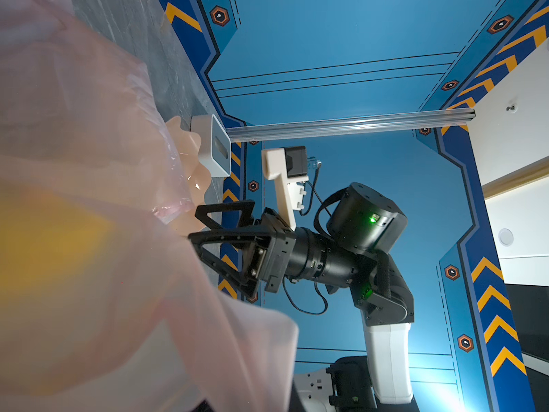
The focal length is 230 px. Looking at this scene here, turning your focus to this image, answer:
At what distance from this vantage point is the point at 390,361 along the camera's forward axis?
0.335 metres

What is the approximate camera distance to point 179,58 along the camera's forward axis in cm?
55.4

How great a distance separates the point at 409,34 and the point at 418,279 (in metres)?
0.687

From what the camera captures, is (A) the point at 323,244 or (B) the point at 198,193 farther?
(B) the point at 198,193

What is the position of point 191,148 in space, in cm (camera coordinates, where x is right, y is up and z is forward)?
(-18.7, 12.1, 50.6)

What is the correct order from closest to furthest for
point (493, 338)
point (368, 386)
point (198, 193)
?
point (368, 386)
point (198, 193)
point (493, 338)

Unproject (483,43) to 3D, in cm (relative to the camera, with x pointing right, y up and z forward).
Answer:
(55.3, 40.3, 63.1)

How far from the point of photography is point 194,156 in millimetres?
528

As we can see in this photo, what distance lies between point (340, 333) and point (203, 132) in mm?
739

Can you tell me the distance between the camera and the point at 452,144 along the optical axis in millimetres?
895

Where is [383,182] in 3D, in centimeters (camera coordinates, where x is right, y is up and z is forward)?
(40.9, 8.4, 89.0)

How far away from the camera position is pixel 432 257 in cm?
81.5

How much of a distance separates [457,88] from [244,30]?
2.352 feet

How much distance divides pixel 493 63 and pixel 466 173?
0.331 metres

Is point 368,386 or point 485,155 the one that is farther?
point 485,155

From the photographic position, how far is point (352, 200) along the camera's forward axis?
25.8cm

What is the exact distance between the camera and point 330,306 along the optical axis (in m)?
0.817

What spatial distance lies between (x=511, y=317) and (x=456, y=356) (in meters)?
0.205

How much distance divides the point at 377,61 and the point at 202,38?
1.618 feet

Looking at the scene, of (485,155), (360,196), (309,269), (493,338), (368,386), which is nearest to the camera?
(360,196)

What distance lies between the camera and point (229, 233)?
21.2 centimetres

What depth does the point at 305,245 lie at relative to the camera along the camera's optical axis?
0.270 m

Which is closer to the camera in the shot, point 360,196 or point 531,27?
point 360,196
